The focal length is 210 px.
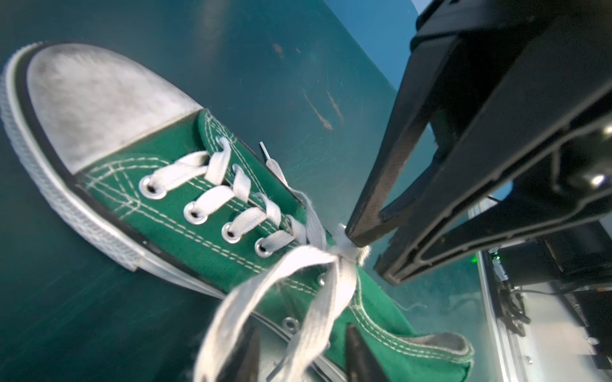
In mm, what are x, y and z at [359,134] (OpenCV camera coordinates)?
(78, -89, 289)

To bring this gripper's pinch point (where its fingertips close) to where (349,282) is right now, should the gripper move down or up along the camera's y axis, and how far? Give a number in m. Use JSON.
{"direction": "up", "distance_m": 0.018}

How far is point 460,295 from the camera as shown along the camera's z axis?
279mm

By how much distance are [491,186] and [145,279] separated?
0.478 feet

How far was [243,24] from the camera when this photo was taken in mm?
233

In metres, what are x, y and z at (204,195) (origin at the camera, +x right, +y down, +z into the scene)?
(-0.043, -0.004, 0.095)

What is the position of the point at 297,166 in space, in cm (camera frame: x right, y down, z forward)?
(-0.4, -3.4, 19.6)

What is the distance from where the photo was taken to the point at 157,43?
161 millimetres

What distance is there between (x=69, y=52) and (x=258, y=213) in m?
0.097

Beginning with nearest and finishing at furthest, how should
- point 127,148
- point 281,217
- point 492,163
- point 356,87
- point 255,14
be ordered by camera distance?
point 492,163, point 127,148, point 281,217, point 255,14, point 356,87

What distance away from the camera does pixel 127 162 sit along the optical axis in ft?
0.274

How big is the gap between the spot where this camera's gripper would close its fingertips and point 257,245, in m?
0.040

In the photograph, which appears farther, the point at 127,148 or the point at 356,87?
the point at 356,87

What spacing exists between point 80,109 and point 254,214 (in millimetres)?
76

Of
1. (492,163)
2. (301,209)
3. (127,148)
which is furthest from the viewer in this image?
(301,209)

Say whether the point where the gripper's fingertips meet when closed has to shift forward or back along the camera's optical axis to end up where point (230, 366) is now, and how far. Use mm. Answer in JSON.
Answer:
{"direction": "back", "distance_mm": 25}

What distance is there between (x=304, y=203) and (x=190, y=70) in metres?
0.135

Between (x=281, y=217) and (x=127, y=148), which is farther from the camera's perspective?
(x=281, y=217)

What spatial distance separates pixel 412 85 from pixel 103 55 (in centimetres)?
13.4

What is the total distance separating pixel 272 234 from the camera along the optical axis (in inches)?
4.11

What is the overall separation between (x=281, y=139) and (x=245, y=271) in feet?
0.429

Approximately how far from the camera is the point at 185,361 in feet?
0.331

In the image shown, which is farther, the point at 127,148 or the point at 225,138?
the point at 225,138

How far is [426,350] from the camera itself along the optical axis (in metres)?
0.116

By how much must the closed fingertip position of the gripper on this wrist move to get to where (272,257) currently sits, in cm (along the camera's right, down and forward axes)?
(-1.4, -2.7, 1.0)

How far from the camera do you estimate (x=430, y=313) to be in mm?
227

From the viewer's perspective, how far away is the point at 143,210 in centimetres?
8.3
